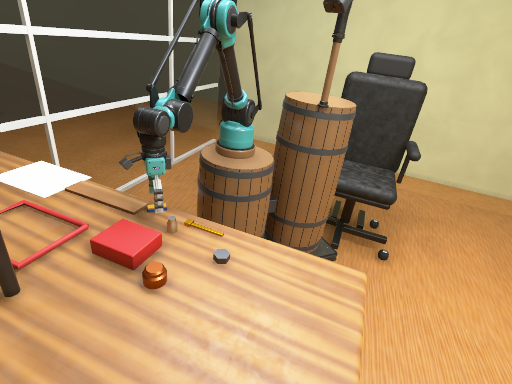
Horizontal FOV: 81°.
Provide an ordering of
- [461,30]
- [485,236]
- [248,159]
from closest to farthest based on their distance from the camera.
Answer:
[248,159] → [485,236] → [461,30]

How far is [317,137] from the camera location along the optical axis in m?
1.406

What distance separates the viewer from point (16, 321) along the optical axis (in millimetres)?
559

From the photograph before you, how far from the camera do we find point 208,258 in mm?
775

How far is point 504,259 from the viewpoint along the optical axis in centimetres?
224.4

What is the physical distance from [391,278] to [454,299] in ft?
1.197

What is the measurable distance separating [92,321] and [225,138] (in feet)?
3.193

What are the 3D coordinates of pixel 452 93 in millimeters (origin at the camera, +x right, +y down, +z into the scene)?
(2029, -1017, 3070)

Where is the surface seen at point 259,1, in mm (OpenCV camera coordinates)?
(40, -2163, 3376)

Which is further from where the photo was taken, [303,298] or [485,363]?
[485,363]

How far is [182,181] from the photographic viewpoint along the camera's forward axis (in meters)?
2.733

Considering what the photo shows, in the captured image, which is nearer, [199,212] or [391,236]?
[199,212]

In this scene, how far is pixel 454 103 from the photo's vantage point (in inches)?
121.95

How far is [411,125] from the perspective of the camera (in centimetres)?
196.7

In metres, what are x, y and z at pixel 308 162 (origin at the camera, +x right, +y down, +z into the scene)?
(0.259, -0.145, 1.464)

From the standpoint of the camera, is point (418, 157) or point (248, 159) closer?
point (248, 159)

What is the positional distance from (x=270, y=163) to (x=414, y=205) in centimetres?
208.5

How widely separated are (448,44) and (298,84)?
5.047 ft

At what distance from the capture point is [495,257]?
7.392 feet

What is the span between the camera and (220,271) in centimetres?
73.8

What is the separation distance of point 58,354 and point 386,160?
209.2cm

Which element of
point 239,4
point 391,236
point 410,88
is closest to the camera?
point 410,88

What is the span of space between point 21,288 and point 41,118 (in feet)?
4.600
